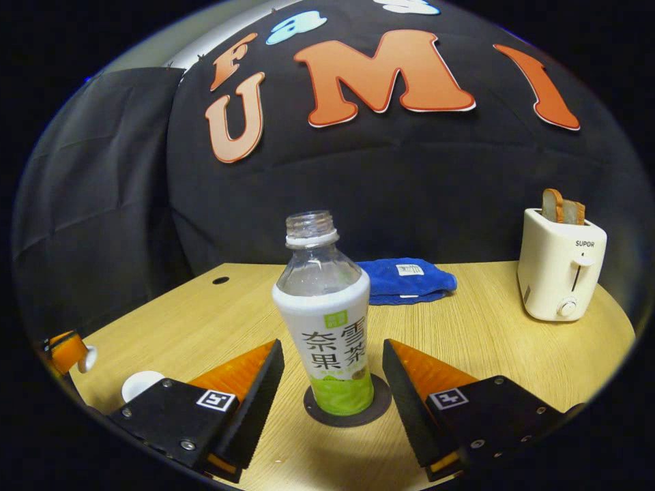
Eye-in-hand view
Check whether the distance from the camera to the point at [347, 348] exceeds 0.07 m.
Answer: yes
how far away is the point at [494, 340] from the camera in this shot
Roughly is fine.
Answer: The distance from the camera to the point at [494, 340] is 0.20 m.
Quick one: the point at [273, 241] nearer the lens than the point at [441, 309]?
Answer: no
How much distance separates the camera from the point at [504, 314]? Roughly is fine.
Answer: The point at [504, 314] lies at roughly 0.24 m from the camera.
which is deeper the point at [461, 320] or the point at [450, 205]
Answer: Ranking the point at [461, 320] and the point at [450, 205] by depth, the farther comes out as the point at [450, 205].
